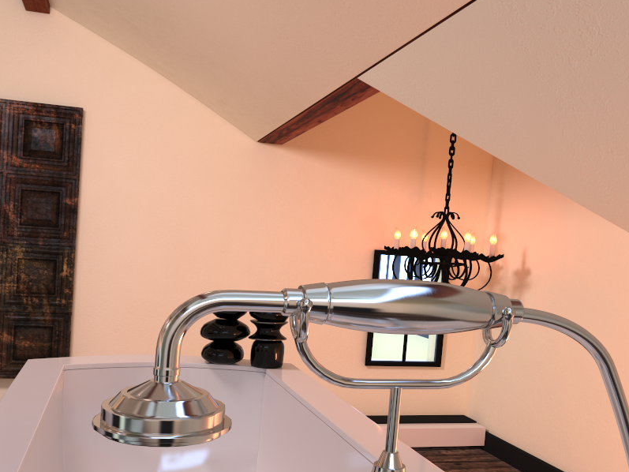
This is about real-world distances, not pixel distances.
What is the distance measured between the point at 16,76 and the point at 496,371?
2.80 meters

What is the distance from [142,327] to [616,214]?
2.52 metres

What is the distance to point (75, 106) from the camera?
3372 mm

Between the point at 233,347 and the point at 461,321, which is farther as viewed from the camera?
the point at 233,347

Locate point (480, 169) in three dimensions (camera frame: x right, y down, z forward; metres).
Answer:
(0.93, -0.37, 3.96)

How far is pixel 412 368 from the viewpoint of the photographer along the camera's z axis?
3.86 metres

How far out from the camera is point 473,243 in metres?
3.66

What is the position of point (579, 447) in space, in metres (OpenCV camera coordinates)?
(1.17, 0.93, 3.03)

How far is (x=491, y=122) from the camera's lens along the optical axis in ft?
5.48

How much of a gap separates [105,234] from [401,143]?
162 cm

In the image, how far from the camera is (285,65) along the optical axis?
2425 mm

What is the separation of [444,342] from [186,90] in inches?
76.2

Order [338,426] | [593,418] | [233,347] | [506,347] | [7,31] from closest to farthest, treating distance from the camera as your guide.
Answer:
1. [338,426]
2. [233,347]
3. [593,418]
4. [7,31]
5. [506,347]

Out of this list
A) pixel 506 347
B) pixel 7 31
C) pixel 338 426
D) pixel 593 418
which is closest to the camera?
pixel 338 426

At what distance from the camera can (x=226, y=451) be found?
2.09 m

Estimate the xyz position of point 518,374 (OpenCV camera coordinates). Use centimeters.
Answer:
(104, 70, 352)

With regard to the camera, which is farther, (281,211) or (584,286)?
(281,211)

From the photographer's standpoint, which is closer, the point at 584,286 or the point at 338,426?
the point at 338,426

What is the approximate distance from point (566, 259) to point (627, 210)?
74.5 inches

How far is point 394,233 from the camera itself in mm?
3597

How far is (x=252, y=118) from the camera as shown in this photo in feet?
10.7

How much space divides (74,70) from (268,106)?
1071 millimetres

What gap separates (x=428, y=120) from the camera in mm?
3877
